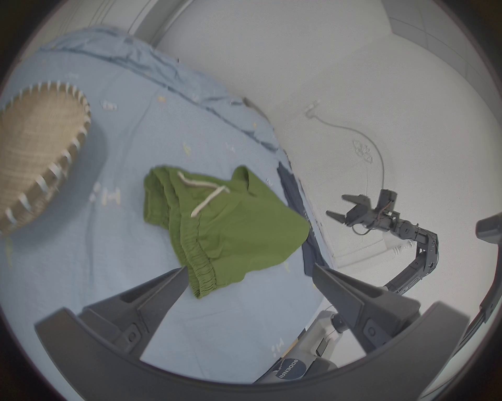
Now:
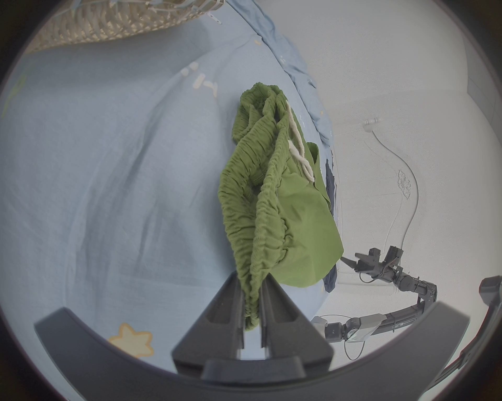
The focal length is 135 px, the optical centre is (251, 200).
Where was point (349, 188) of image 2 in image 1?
[313, 177]
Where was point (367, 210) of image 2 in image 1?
[337, 190]
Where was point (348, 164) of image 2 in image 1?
[304, 155]
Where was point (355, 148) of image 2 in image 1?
[305, 138]
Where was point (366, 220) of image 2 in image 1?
[340, 200]
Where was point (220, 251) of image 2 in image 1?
hidden
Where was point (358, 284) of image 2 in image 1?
[359, 262]
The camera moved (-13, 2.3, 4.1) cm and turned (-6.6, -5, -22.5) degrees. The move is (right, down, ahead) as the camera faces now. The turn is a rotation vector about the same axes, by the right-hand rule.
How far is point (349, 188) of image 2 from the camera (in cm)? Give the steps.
Match in image 1: (313, 177)
Lens distortion: too large to triangulate
Depth by eye ≈ 90.8 cm
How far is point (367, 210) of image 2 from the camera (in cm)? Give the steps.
Match in image 1: (337, 190)
Lens distortion: too large to triangulate
Depth by eye ≈ 77.0 cm
